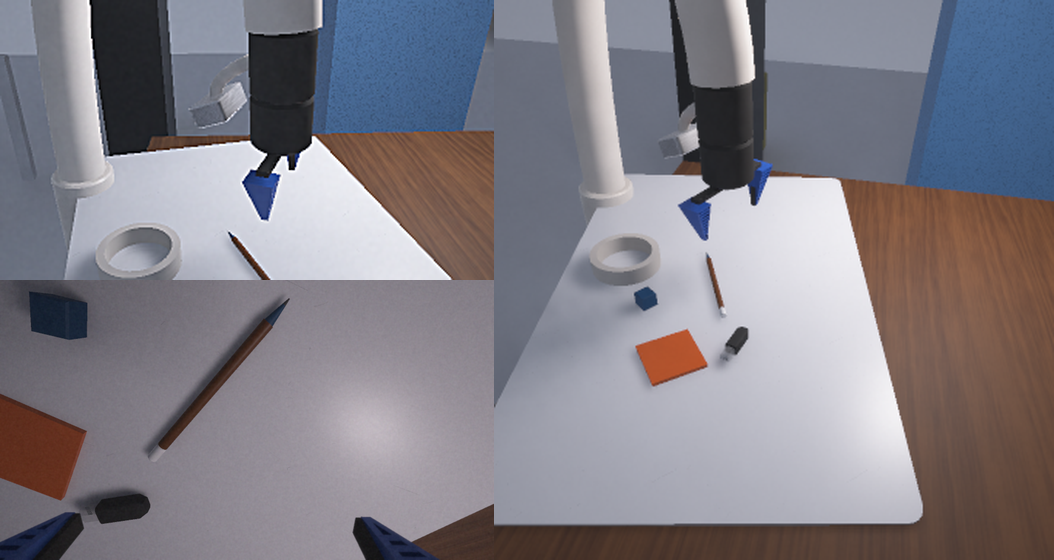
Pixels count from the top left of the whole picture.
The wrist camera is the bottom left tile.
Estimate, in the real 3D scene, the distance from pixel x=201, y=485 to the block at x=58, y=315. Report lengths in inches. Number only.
5.6
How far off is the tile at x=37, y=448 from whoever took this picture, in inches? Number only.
7.5
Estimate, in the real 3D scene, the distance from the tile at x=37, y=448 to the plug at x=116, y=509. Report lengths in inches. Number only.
2.8
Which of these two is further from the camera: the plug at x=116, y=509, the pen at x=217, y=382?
plug
